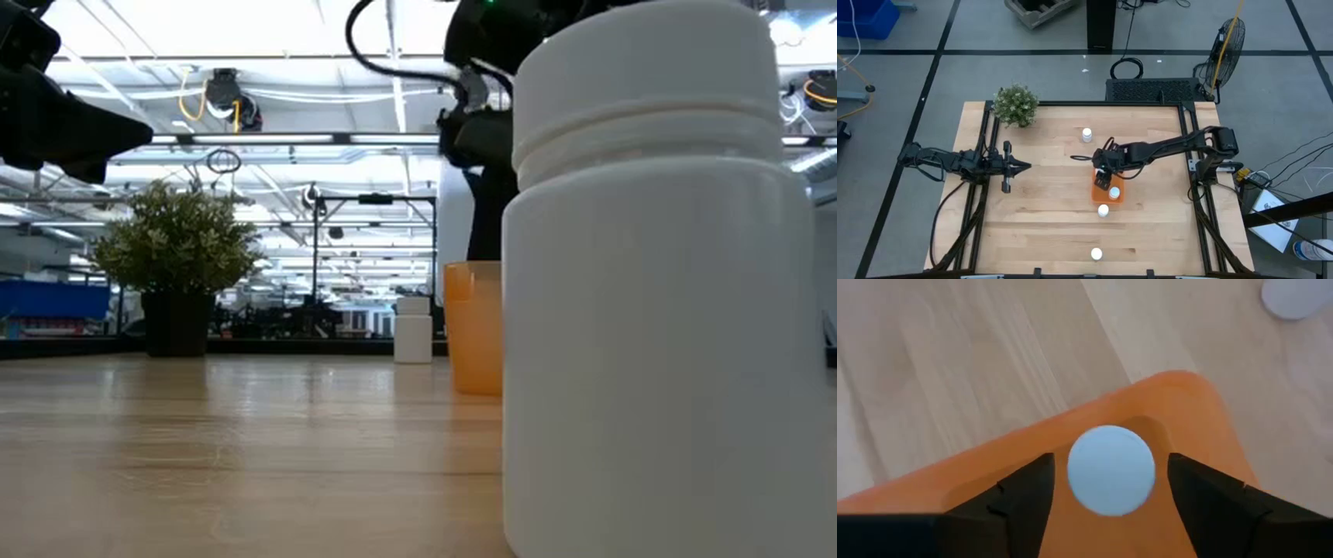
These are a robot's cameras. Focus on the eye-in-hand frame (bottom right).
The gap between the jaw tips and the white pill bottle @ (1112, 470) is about 0.01 metres.
